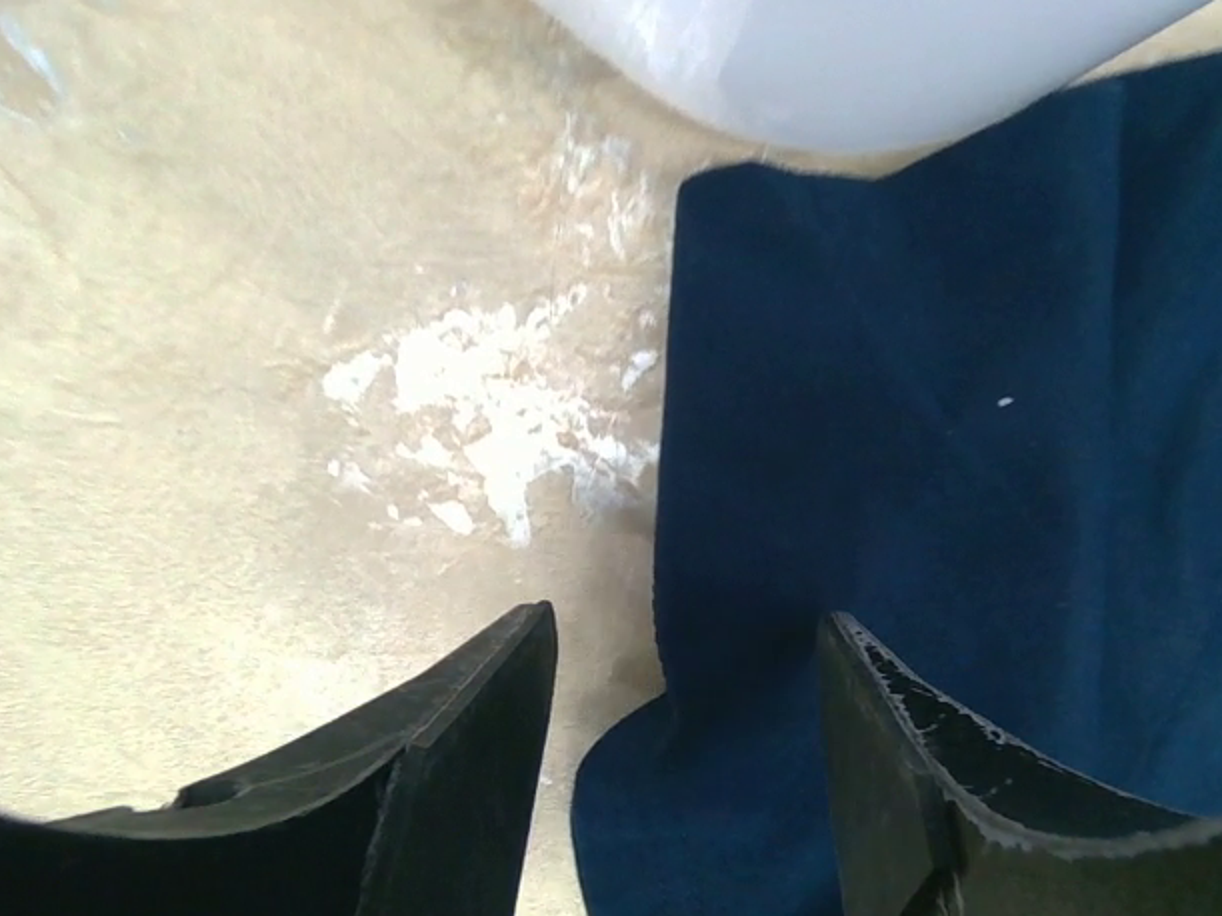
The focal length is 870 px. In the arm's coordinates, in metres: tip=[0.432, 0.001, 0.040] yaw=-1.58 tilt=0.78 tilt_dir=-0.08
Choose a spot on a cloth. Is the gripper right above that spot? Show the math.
Cloth: at (1113, 405)
Going straight down, the gripper lands at: (681, 600)
Offset right in the image ≈ 0.086 m
Offset up in the image ≈ 0.040 m
Image right, in the arm's axes = (cos(yaw), sin(yaw)) = (cos(-1.58), sin(-1.58)) = (-0.009, -1.000)
Image up, in the arm's axes = (-sin(yaw), cos(yaw)) = (1.000, -0.009)
Move = offset right * image right + offset up * image up = 0.086 * (-0.009, -1.000) + 0.040 * (1.000, -0.009) = (0.039, -0.086) m
Target = tip + move = (0.432, 0.001) + (0.039, -0.086) = (0.471, -0.085) m
Distance to move = sqrt(0.039^2 + (-0.086)^2) = 0.094 m
Lined up (within 0.02 m)? 0.094 >= 0.02, so no
